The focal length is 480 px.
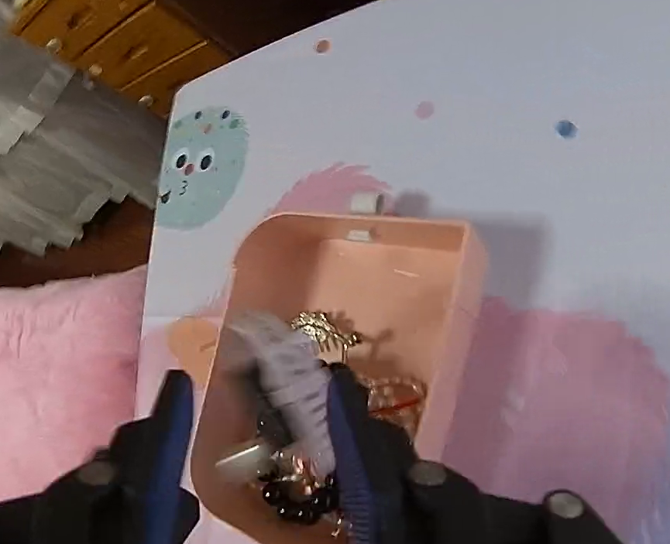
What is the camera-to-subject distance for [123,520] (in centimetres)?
6.7

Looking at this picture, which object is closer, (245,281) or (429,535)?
(429,535)

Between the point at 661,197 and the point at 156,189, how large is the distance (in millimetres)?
1328

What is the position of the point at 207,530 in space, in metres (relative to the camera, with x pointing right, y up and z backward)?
(-0.081, -0.179, -0.282)

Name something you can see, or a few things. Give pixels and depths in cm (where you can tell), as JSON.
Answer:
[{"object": "box", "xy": [413, 284], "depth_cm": 25.5}, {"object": "blurred grey-white bag", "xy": [289, 377]}]

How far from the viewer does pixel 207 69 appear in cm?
98.9

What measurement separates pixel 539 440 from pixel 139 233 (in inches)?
56.13

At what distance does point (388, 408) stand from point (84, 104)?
117.5 cm

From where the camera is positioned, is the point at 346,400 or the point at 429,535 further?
the point at 346,400

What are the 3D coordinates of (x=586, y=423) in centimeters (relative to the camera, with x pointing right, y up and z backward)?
(12.1, -7.1, -19.4)

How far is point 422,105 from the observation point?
0.926 ft

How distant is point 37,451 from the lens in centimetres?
62.7

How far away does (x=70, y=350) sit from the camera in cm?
62.9

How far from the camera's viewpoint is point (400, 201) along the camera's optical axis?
0.904ft

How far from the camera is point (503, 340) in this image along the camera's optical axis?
226mm

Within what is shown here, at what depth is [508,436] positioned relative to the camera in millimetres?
212

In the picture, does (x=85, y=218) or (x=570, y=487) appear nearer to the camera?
(x=570, y=487)

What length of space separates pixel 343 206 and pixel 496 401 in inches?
5.84
